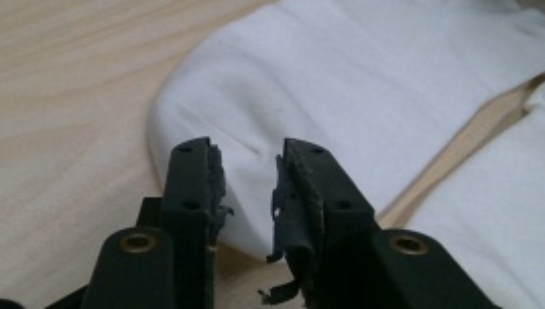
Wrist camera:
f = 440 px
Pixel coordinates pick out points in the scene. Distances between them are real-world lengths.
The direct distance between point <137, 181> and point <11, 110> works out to 4.4cm.
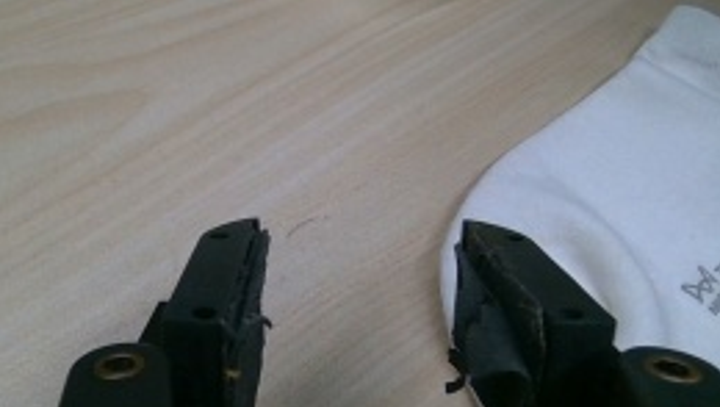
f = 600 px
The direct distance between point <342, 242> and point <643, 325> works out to 7.4cm.
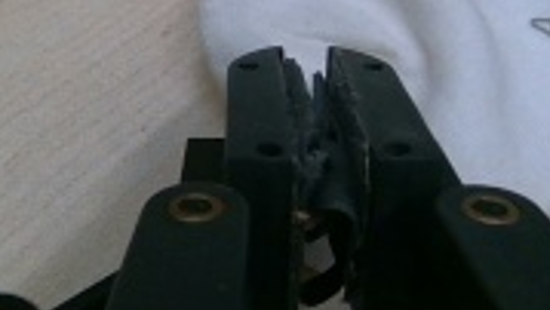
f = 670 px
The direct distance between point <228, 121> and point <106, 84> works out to 4.3cm.
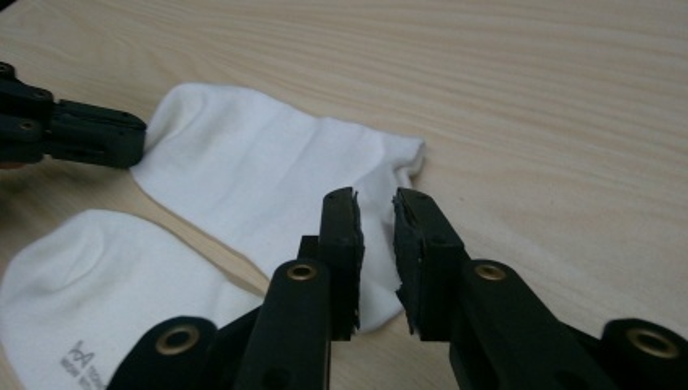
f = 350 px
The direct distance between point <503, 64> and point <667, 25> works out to 8.0cm.
